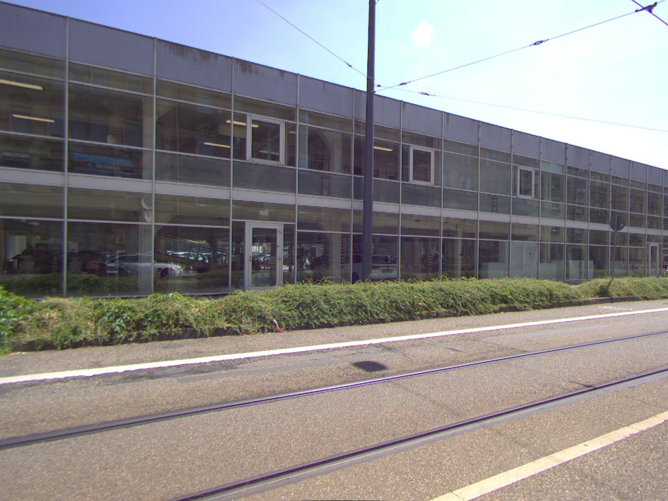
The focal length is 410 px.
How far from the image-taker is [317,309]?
8696 mm

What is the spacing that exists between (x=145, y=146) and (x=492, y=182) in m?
14.3

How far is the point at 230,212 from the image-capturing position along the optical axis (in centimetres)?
1380

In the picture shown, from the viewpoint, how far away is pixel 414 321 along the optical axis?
915 cm

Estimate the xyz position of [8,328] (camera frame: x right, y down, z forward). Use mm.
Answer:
(-5003, 1153, 6446)

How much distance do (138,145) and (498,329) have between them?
11.0 m

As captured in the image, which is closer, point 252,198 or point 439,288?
point 439,288

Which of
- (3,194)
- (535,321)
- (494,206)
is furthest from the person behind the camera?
(494,206)

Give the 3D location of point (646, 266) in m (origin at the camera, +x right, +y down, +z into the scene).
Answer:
(21.39, 1.05, 27.50)

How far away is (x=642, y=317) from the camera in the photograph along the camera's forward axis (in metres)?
9.75

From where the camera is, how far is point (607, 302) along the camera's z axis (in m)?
13.2

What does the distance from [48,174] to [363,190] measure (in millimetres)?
9120

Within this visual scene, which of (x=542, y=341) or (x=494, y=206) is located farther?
(x=494, y=206)

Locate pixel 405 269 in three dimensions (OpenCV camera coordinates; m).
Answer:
(3.76, 0.98, 21.56)

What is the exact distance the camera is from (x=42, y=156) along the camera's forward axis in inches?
434

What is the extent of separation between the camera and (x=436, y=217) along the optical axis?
1699cm

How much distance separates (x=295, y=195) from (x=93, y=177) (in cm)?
574

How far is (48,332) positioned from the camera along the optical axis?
655 centimetres

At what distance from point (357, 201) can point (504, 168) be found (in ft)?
28.1

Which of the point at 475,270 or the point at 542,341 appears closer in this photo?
the point at 542,341

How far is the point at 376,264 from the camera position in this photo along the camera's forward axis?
15.8 meters

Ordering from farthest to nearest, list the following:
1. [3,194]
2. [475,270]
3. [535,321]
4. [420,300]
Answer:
[475,270] → [3,194] → [420,300] → [535,321]

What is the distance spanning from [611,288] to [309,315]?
12.1m
